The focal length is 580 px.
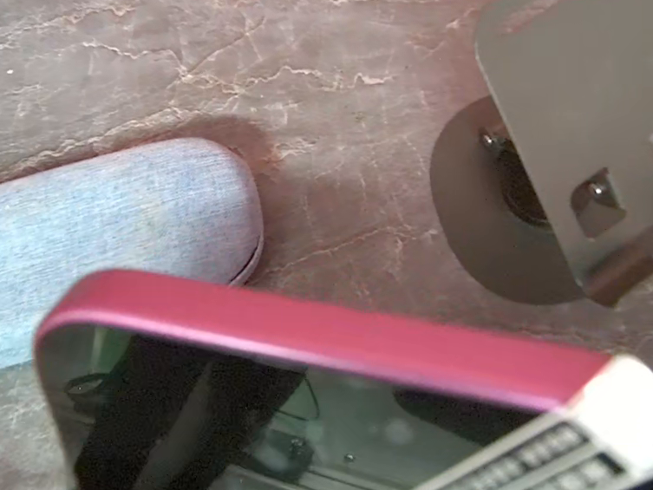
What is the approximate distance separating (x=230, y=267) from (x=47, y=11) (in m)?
0.175

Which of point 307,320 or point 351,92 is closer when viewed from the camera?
point 307,320

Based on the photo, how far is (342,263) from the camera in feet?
0.753

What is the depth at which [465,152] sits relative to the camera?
233mm

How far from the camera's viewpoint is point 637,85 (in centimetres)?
15.8

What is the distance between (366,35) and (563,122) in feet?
0.404

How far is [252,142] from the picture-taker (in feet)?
0.817

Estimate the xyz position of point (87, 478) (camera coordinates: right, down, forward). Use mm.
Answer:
(-31, 28, 80)

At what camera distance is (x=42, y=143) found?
26.5 centimetres

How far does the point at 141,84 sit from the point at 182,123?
0.098 ft

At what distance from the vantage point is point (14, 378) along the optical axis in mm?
237

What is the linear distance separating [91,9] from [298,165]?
0.138 metres

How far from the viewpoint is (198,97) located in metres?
0.260

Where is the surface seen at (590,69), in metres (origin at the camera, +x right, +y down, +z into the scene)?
(0.071, -0.045, 0.154)

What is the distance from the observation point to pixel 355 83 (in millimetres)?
249

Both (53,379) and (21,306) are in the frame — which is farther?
(21,306)

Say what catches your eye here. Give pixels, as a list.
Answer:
- phone (369,480)

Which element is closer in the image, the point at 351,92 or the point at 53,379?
the point at 53,379
